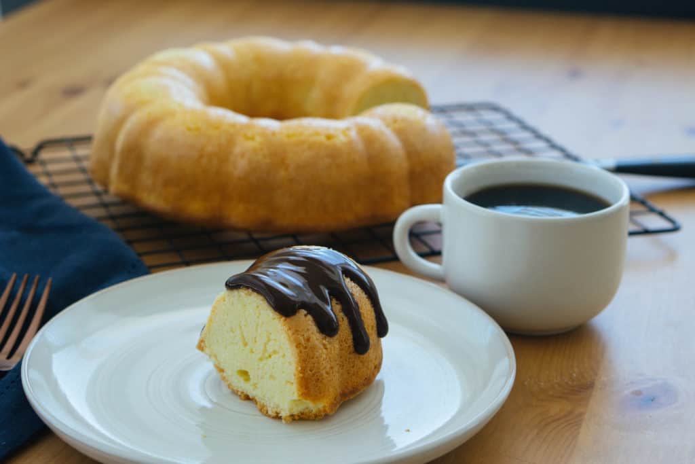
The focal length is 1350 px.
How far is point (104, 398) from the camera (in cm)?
62.0
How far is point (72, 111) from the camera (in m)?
1.062
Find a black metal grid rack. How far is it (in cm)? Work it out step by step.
Pixel: (238, 244)
Edge pixels: (53, 191), (662, 210)
Apparent size = √((662 − 53)² + (210 − 191)²) = 609 px
Real size ≈ 38.1 cm
Distance = focal length × real size / apparent size = 1350 × 38.1 / 609 = 84.5 cm
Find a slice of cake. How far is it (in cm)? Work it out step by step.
Pixel: (297, 332)
Edge pixels: (212, 361), (379, 305)
Apparent size = √((379 − 212)² + (361 − 305)²) = 176 px
Real size ≈ 8.0 cm
Distance = focal length × real size / apparent size = 1350 × 8.0 / 176 = 61.4 cm
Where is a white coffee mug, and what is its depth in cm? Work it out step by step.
Pixel: (527, 245)
Edge pixels: (393, 231), (623, 256)
Apparent size = √((623 − 393)² + (256 − 231)²) = 231 px
Real size ≈ 11.6 cm
Distance = focal length × real size / apparent size = 1350 × 11.6 / 231 = 67.8 cm
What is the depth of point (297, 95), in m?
0.932
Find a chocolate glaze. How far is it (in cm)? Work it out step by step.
Pixel: (313, 288)
Edge pixels: (252, 264), (385, 318)
Apparent size = √((385 − 252)² + (318 − 264)²) = 144 px
Real size ≈ 6.6 cm
Distance = focal length × real size / apparent size = 1350 × 6.6 / 144 = 61.9 cm
